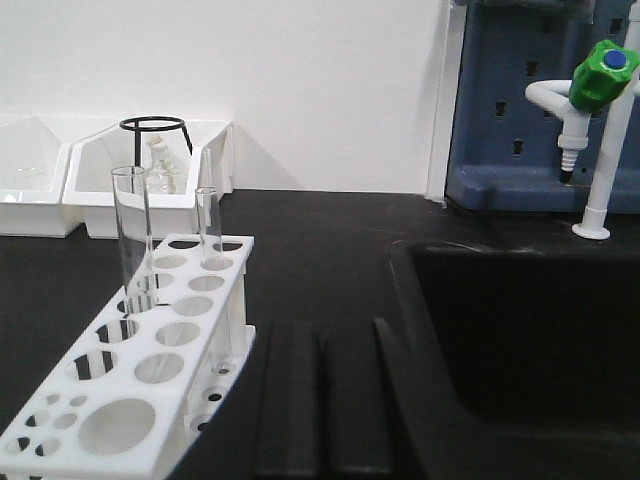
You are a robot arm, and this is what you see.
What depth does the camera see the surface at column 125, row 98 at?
77.0 centimetres
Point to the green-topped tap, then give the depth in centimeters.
column 602, row 75, 39.8 centimetres
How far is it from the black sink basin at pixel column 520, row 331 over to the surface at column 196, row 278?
46.6 centimetres
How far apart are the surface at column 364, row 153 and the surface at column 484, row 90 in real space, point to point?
19.7 centimetres
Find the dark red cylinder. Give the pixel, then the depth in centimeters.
The camera can't see the dark red cylinder from here.
